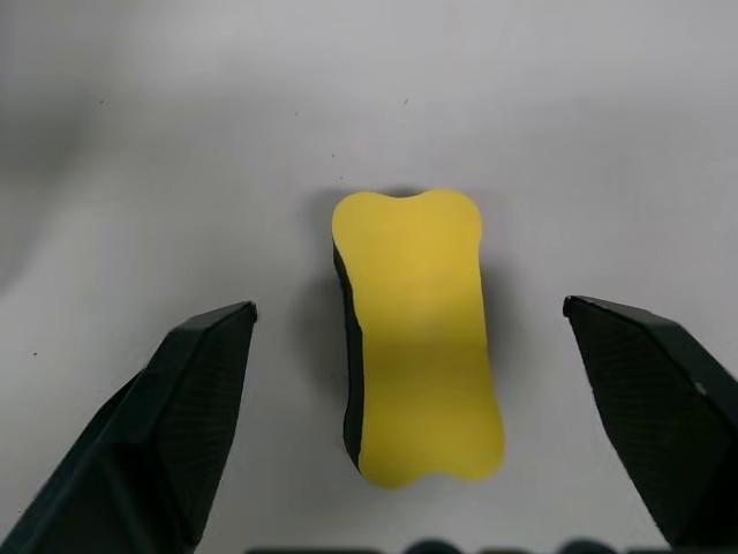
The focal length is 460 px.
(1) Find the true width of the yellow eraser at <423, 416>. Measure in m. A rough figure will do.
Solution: To fit around the yellow eraser at <423, 416>, the fingers should spread 0.03 meters.
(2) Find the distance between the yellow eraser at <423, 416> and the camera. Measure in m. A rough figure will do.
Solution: The distance between the lens and the yellow eraser at <423, 416> is 0.10 meters.
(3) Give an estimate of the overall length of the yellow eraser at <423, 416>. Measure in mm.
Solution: Physically, the yellow eraser at <423, 416> is about 66 millimeters in length.
